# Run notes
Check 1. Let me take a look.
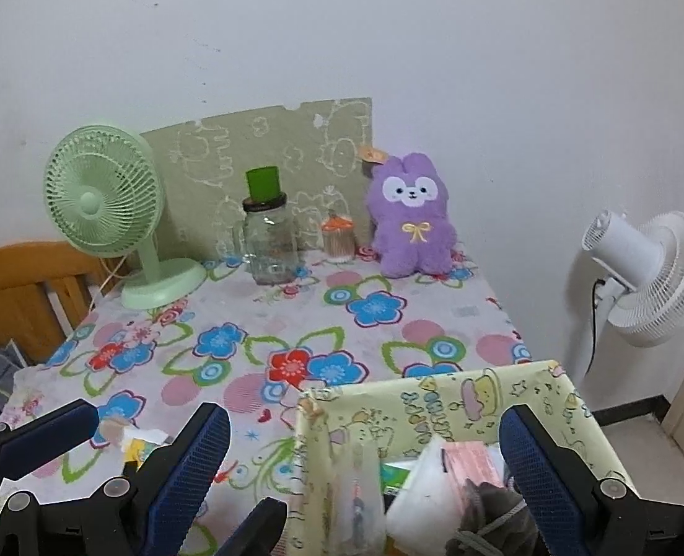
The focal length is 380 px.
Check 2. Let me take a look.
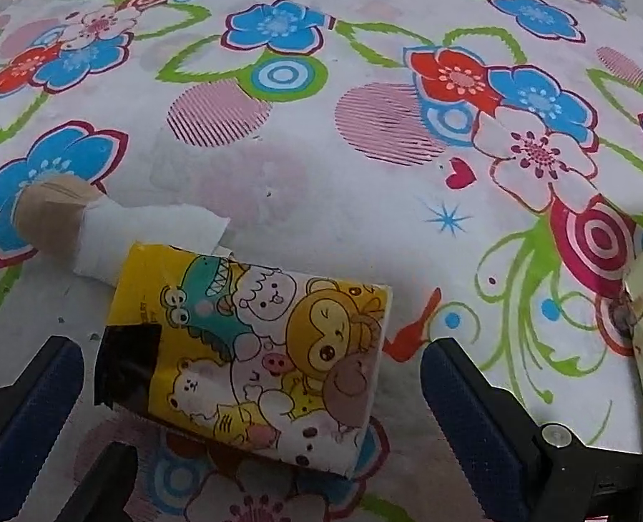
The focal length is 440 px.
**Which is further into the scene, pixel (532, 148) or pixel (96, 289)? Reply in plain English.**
Of pixel (532, 148) and pixel (96, 289), the one sitting further away is pixel (532, 148).

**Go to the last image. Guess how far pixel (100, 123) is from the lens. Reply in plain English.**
Judging by eye, pixel (100, 123) is 0.206 m from the camera.

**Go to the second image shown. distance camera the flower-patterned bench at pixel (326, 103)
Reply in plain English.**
The z-distance from the camera to the flower-patterned bench at pixel (326, 103) is 0.212 m.

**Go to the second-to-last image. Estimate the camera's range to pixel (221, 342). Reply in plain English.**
Measured from the camera, pixel (221, 342) is 0.494 m away.

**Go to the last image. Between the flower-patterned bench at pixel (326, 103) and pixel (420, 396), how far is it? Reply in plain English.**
Pixel (420, 396) and the flower-patterned bench at pixel (326, 103) are 0.148 m apart.

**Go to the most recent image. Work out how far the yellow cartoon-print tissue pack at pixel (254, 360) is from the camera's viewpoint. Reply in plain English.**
The yellow cartoon-print tissue pack at pixel (254, 360) sits 0.107 m from the camera.

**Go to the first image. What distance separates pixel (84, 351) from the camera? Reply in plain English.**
The scene depth at pixel (84, 351) is 0.498 m.

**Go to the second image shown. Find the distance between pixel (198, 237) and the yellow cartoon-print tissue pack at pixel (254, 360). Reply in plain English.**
Between pixel (198, 237) and the yellow cartoon-print tissue pack at pixel (254, 360), the distance is 0.061 m.

